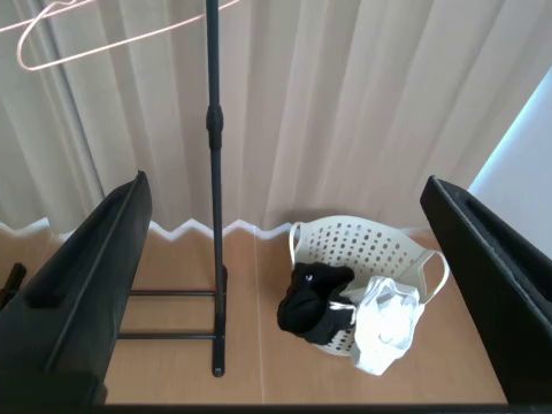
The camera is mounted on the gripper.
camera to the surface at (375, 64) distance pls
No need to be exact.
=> 105 centimetres
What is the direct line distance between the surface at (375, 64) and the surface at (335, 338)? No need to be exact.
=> 81 centimetres
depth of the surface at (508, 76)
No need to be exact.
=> 112 centimetres
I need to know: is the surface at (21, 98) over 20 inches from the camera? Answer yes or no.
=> yes
